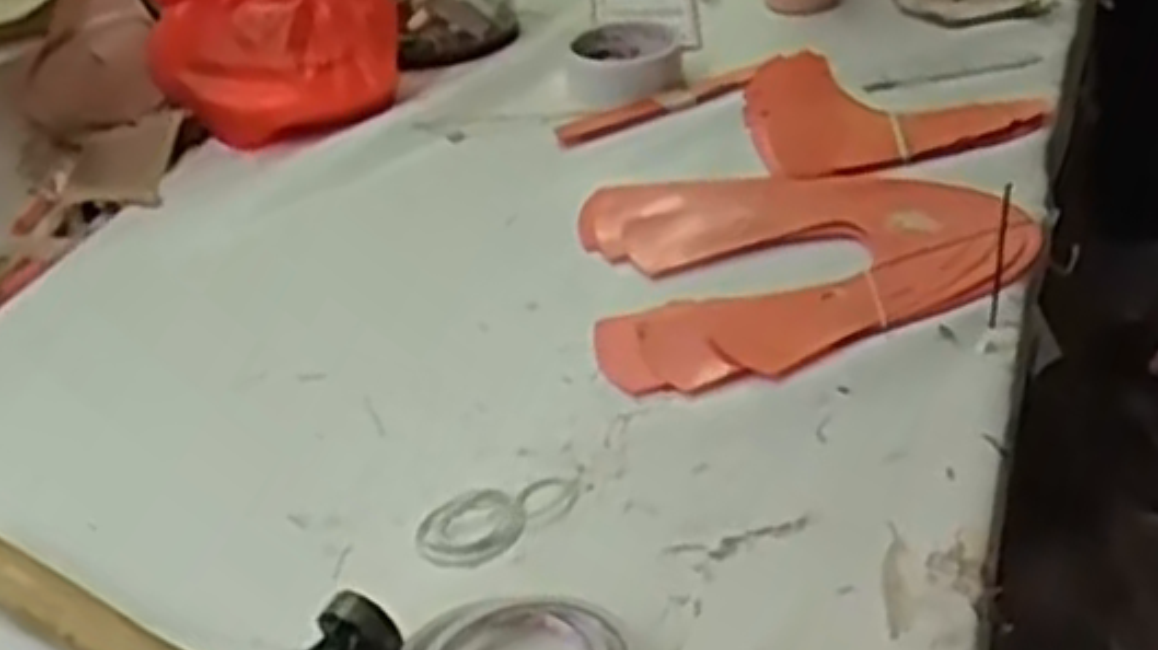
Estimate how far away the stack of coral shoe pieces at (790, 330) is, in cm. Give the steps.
Edge pixels: (601, 255), (1037, 220)
Real size ≈ 26.3 cm
Apparent size = √((1037 - 601)² + (255 - 220)²) = 437 px
Focal length ≈ 1430 px
Distance from the camera = focal length · real size / apparent size = 1430 · 26.3 / 437 = 86.1 cm
